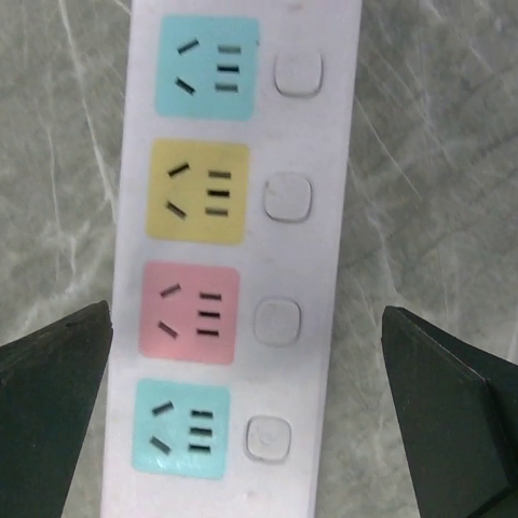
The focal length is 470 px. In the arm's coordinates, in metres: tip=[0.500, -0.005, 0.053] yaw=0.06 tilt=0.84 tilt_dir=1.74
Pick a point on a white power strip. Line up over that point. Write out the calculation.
White power strip: pixel (230, 248)
Where the gripper would land: (251, 310)
Error right in the picture ≈ -0.008 m
Error up in the picture ≈ 0.022 m
Picture right, in the arm's axes = (cos(yaw), sin(yaw)) = (cos(0.06), sin(0.06)) = (0.998, 0.060)
Picture up, in the arm's axes = (-sin(yaw), cos(yaw)) = (-0.060, 0.998)
Move = error right · picture right + error up · picture up = -0.008 · (0.998, 0.060) + 0.022 · (-0.060, 0.998) = (-0.009, 0.021) m
New position = tip + move = (0.500, -0.005) + (-0.009, 0.021) = (0.491, 0.016) m
Length of the move = √((-0.009)² + 0.021²) = 0.023 m
Lined up already (within 0.02 m)? 0.023 ≥ 0.02, so no
